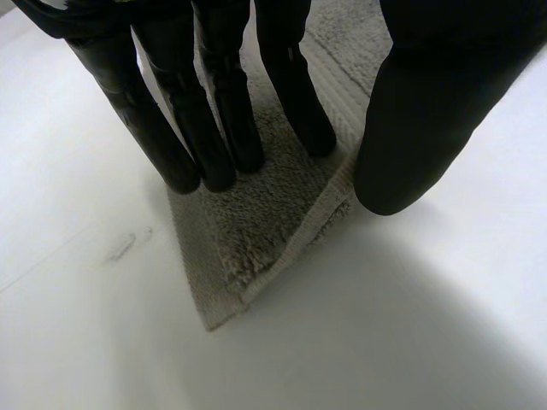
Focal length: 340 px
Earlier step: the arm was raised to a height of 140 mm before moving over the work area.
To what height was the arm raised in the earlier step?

140 mm

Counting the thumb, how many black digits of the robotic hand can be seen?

Five

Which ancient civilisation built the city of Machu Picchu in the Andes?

Machu Picchu was built by the Inca.

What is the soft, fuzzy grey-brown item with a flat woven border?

A towel or cloth

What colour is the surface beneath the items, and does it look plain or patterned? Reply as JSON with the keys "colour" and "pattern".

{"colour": "white", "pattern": "plain"}

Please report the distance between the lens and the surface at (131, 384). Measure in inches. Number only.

4.7

